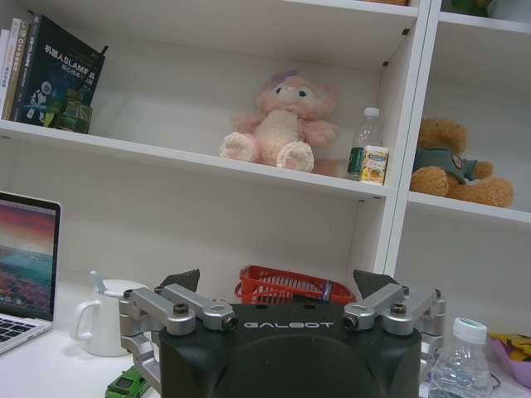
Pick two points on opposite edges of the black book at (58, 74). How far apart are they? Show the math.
Real span ≈ 18.7 cm
Edges: (23, 67), (96, 82)
Span in pixels = sqrt((96 - 23)^2 + (82 - 67)^2) = 75 px
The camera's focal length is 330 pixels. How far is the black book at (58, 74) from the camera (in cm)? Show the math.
Depth = focal length * real span / span in pixels = 330 * 18.7 / 75 = 82.3 cm
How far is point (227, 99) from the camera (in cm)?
87.1
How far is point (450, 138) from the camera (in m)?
0.72
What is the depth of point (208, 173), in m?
0.83
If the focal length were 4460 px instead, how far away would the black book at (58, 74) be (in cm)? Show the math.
Depth = focal length * real span / span in pixels = 4460 * 18.7 / 75 = 1112.0 cm
